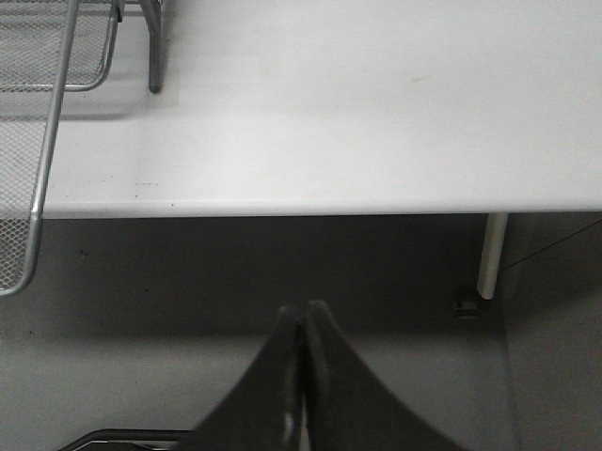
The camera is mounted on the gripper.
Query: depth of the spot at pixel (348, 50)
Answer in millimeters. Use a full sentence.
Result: The range from the camera to the spot at pixel (348, 50) is 443mm.
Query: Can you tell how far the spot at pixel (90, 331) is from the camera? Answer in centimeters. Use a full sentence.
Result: The camera is separated from the spot at pixel (90, 331) by 109.1cm.
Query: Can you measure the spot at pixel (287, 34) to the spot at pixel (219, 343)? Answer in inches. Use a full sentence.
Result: The distance separating the spot at pixel (287, 34) and the spot at pixel (219, 343) is roughly 32.1in.
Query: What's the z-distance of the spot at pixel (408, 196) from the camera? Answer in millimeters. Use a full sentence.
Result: Looking through the camera, the spot at pixel (408, 196) is about 394mm away.
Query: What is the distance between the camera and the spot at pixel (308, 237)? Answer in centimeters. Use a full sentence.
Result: The camera sees the spot at pixel (308, 237) at a depth of 116.6cm.
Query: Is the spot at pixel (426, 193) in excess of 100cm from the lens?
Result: No
